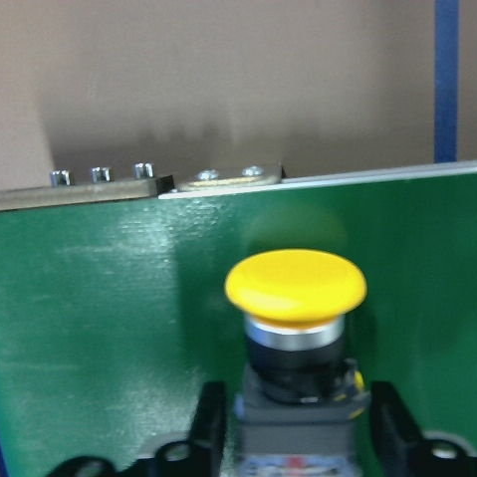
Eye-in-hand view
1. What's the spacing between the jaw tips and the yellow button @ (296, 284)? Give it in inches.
2.2
